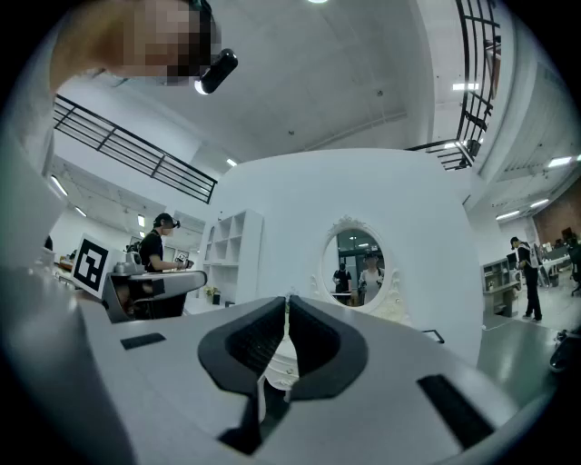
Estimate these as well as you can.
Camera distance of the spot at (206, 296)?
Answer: Approx. 151.1 centimetres
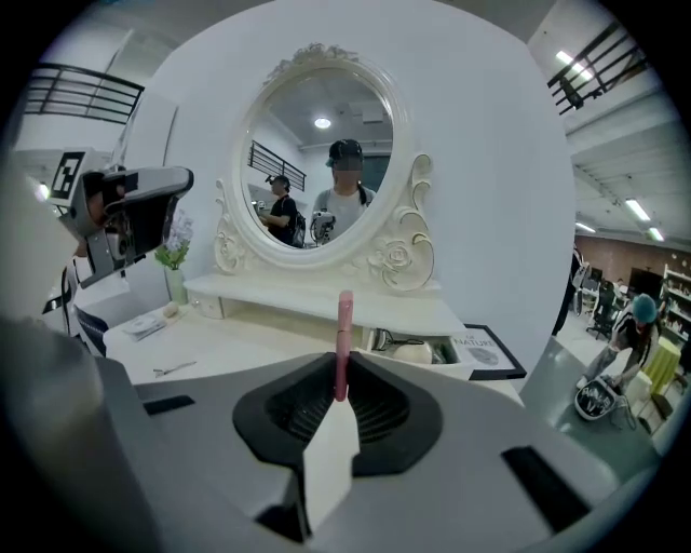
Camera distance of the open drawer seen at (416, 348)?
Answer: Approx. 22.1 centimetres
